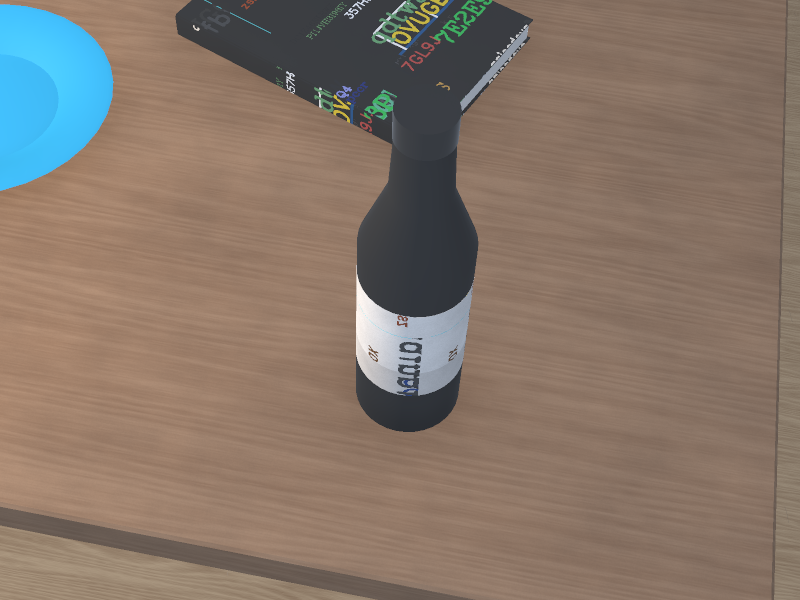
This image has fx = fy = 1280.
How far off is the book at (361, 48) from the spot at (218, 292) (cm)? 21.3
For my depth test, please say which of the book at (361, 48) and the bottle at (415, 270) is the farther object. book
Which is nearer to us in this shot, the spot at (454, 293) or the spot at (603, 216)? spot at (454, 293)
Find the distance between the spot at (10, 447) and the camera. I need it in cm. 71.1
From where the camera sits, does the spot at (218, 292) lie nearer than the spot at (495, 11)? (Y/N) Y
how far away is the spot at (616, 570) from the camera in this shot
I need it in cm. 68.1
